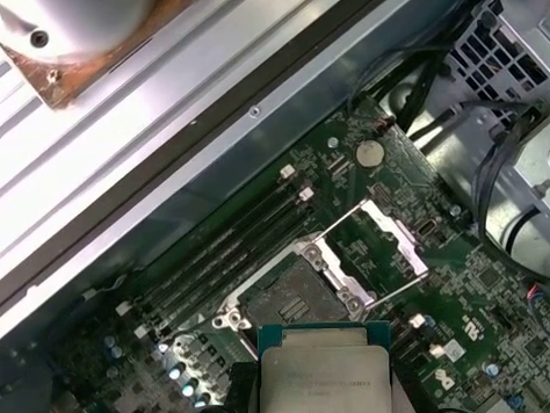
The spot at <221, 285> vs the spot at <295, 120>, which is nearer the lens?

The spot at <295, 120>.

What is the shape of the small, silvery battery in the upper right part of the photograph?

The battery is round.

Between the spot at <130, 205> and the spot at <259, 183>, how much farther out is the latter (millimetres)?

145mm.

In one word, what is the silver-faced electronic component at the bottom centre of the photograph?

Processor

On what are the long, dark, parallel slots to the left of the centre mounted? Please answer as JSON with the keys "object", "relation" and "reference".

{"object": "long dark parallel slots", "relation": "on", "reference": "green circuit board"}

